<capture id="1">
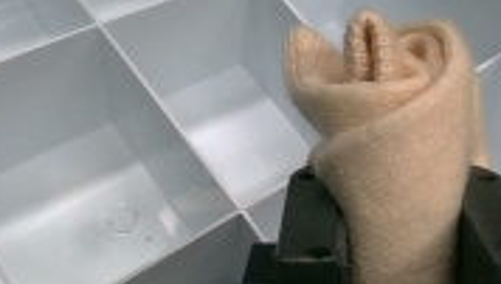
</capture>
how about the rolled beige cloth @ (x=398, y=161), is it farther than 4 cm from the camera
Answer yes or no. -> yes
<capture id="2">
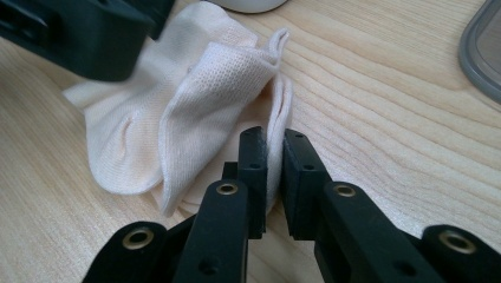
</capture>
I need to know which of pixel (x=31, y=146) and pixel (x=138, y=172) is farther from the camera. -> pixel (x=31, y=146)
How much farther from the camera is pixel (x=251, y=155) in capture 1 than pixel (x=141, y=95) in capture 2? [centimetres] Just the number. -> 15.1
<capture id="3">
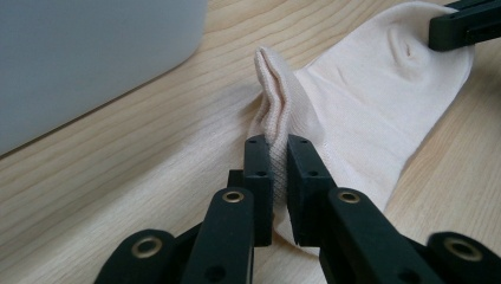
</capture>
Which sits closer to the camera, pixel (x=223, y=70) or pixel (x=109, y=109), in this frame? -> pixel (x=109, y=109)
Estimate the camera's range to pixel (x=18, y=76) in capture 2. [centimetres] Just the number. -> 15.3
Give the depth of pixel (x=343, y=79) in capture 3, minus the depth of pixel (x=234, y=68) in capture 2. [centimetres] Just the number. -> 9.1
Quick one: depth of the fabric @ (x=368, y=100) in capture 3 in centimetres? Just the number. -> 16.2
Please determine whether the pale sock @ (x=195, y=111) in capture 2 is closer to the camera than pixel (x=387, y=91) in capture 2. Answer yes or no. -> yes
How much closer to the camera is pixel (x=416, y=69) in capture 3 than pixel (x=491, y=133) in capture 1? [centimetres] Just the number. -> 6.5
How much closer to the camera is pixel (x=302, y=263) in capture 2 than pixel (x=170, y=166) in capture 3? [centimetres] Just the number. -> 2.4
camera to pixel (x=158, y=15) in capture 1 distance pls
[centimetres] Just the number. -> 21.8
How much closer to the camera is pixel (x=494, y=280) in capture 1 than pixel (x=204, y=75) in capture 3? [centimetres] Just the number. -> 8.0
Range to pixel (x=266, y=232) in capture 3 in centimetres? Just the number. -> 7.8
